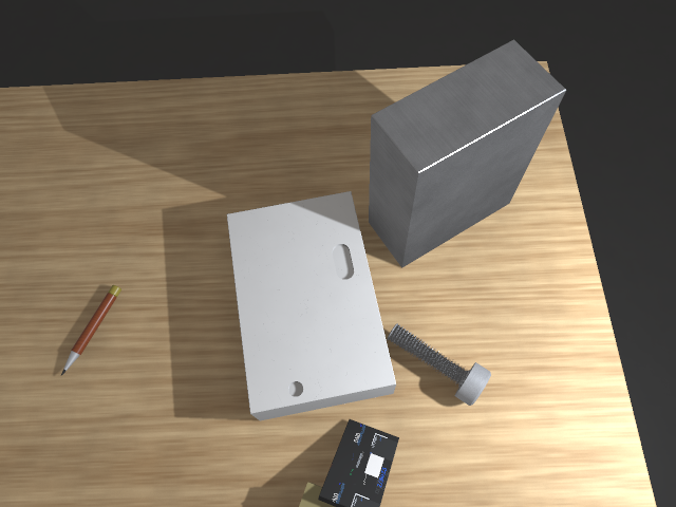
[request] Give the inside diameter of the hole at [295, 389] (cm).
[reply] 1.4 cm.
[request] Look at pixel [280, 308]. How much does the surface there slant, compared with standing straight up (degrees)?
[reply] 90°.
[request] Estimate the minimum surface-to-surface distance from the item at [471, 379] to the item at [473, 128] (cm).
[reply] 6.9 cm.
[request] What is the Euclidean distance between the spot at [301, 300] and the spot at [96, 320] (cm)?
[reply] 22.3 cm.
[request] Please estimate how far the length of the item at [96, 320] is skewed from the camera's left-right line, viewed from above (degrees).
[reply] 67°.
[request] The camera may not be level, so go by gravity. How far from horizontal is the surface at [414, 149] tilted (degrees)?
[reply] 0°.
